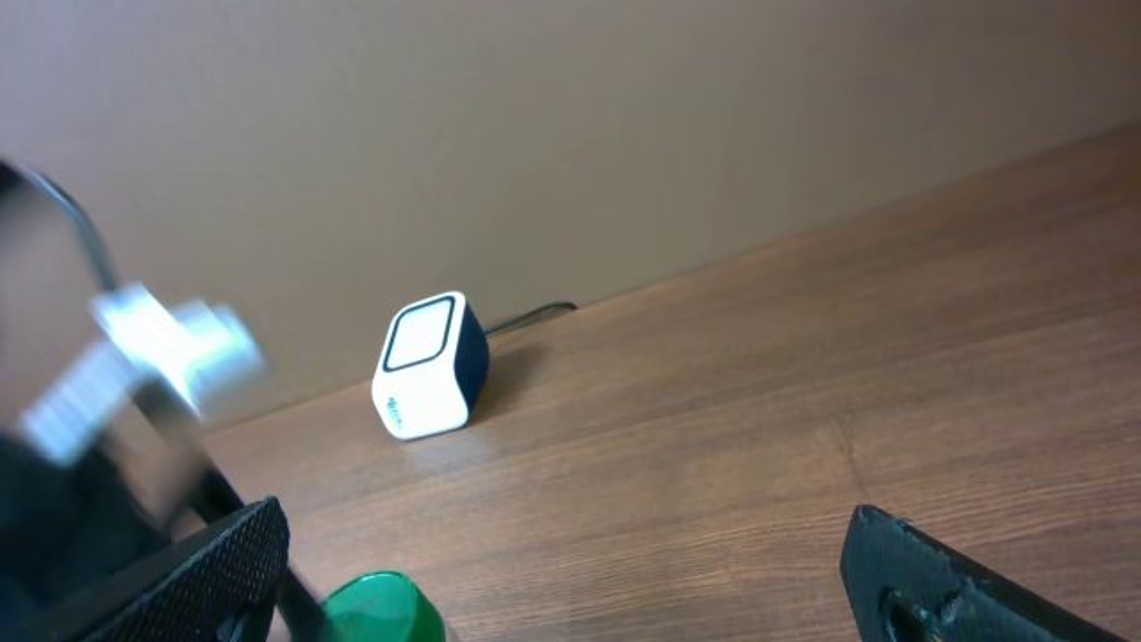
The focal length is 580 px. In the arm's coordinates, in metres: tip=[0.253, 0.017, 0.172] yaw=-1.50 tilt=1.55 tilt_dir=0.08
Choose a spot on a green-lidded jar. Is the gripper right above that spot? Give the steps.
Green-lidded jar: at (378, 609)
Spot straight below the gripper: below the image
Gap right in the image ≈ -0.124 m
Gap up in the image ≈ 0.090 m
Image right, in the arm's axes = (cos(yaw), sin(yaw)) = (cos(-1.50), sin(-1.50)) = (0.071, -0.997)
Image up, in the arm's axes = (-sin(yaw), cos(yaw)) = (0.997, 0.071)
Move = gap right × image right + gap up × image up = -0.124 × (0.071, -0.997) + 0.090 × (0.997, 0.071) = (0.081, 0.130) m
Target = tip + move = (0.253, 0.017) + (0.081, 0.130) = (0.334, 0.147) m
Length of the move = √(0.081² + 0.130²) = 0.153 m
Lined up (within 0.02 m)? 0.153 ≥ 0.02, so no
